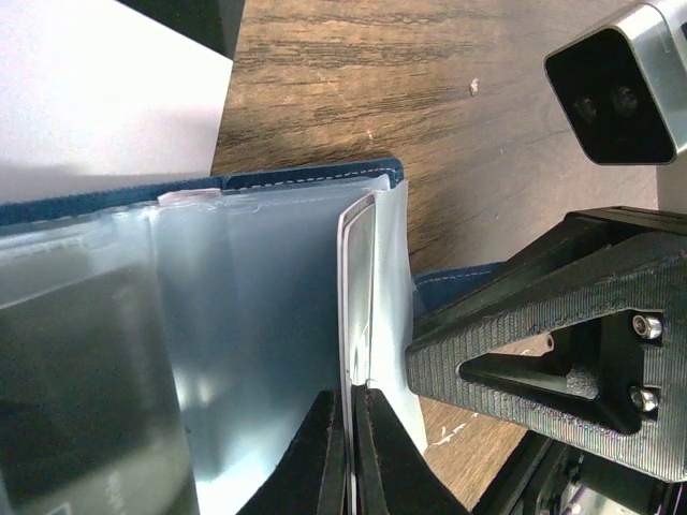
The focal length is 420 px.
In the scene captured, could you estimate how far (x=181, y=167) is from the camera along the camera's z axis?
7.8 cm

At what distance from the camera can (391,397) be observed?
0.422ft

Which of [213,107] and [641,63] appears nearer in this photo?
[213,107]

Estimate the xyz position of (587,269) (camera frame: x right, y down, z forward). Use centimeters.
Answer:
(6.4, 0.2, 11.2)

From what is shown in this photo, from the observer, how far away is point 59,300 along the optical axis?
0.215 ft

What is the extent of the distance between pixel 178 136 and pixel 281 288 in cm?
4.0

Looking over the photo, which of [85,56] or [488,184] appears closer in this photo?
[85,56]

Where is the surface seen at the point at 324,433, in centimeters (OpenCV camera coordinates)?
(-0.4, 2.9, 7.1)

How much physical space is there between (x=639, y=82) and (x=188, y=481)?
148 millimetres

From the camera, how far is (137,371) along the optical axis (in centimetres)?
7.7

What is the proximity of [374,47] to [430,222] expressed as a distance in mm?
60

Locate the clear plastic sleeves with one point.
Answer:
(259, 323)

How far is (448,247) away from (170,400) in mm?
108

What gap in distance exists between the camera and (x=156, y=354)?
0.260 ft

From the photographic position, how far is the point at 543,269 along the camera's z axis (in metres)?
0.136

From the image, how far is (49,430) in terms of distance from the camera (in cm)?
6.8

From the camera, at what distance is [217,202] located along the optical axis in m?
0.083

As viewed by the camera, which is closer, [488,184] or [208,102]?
[208,102]
